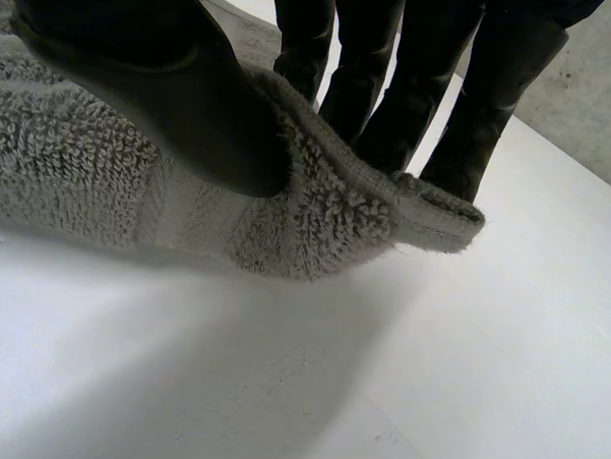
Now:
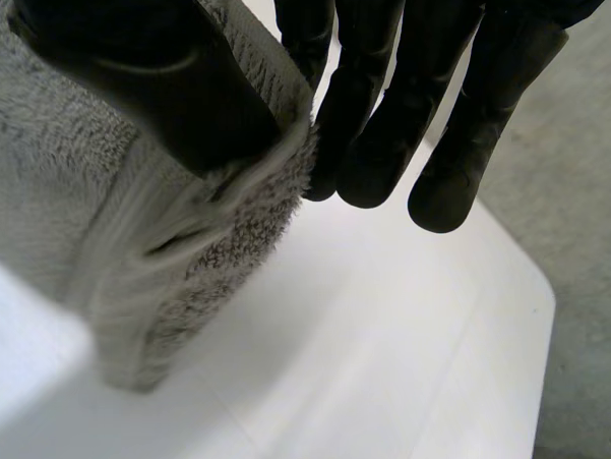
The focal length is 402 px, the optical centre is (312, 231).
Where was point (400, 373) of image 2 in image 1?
out of view
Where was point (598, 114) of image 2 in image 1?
out of view
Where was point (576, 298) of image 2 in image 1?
out of view
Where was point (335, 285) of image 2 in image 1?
[609, 364]
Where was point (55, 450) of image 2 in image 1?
out of view
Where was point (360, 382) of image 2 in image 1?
out of view
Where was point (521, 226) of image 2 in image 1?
out of view
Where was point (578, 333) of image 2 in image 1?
out of view
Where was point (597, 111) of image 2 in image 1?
out of view
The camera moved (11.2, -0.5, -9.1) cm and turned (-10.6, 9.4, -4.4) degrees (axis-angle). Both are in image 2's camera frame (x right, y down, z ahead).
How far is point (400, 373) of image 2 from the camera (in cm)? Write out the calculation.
Match in image 1: out of view, so can't triangulate
Estimated depth ≈ 36.2 cm
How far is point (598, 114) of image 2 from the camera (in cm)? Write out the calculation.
Match in image 1: out of view, so can't triangulate
Estimated depth ≈ 52.9 cm
